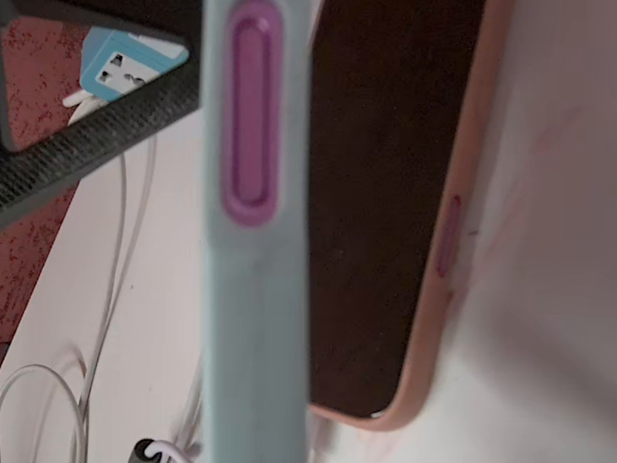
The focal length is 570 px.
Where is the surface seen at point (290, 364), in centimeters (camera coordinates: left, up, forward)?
(0.2, -1.2, 5.5)

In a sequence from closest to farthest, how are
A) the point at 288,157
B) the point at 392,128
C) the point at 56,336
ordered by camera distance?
the point at 288,157
the point at 392,128
the point at 56,336

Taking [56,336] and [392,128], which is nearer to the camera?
[392,128]

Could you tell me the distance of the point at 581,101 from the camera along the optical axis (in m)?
0.15

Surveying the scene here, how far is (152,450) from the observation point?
21.6 cm

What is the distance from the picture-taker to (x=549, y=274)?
0.14 metres

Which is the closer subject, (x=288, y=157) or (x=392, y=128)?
(x=288, y=157)

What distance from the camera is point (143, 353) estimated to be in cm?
28.8

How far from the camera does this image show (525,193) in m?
0.16

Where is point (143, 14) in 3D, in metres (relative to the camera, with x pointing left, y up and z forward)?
(0.039, 0.046, 0.134)

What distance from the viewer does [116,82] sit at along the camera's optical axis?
387 millimetres

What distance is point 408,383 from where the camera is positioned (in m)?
0.15

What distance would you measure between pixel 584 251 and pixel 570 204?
12 mm

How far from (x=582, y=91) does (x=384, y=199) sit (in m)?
0.05

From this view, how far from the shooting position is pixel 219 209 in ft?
0.18

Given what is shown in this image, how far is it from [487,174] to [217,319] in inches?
4.98

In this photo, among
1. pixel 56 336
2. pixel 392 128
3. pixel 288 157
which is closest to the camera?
pixel 288 157

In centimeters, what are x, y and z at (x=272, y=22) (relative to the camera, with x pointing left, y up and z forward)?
(0.4, 1.9, 5.9)

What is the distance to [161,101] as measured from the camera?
0.427 feet

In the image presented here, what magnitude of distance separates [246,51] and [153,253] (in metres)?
0.27

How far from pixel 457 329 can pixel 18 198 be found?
4.46 inches

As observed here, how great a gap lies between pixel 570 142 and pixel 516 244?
0.083 ft
